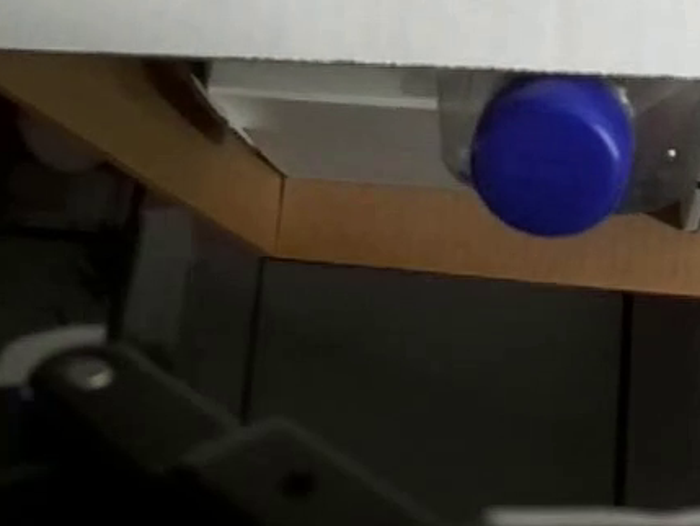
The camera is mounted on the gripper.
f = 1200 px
Operator: Looking at this photo, would you say point <674, 314> is nearer to the camera than point <376, 25>?
A) Yes
B) No
Robot: B
Operator: Which one is closer up, point <660, 85> or point <381, 427>?
A) point <381, 427>
B) point <660, 85>
Robot: B
Operator: Point <674, 314> to point <624, 178>, how far?
A) 2178 mm
B) 3636 mm
C) 1305 mm
D) 6070 mm
Robot: B
Operator: Okay, point <550, 36> versus point <392, 420>: which one's closer to the camera?
A) point <550, 36>
B) point <392, 420>
Robot: A
Operator: Between point <550, 36> and point <381, 427>, how far is it?
A) 6160 mm
B) 3831 mm
C) 2383 mm
Robot: B
